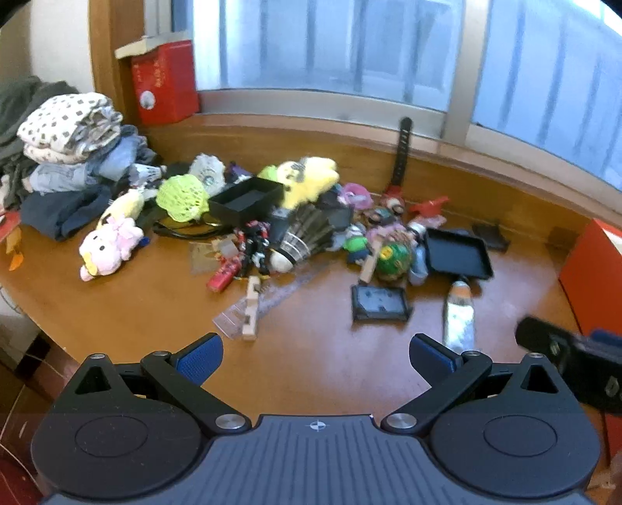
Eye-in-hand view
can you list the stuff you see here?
a wooden desk, a pile of clothes, plush toys, a shuttlecock, small black trays, red boxes, a window and a black gripper.

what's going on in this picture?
a robot gripper is facing a wooden desk by a window, with a messy pile of toys, small trays and odds and ends on it and a heap of clothes to the left.

how far between the surface at (421, 197) and the surface at (108, 325)
19.6 inches

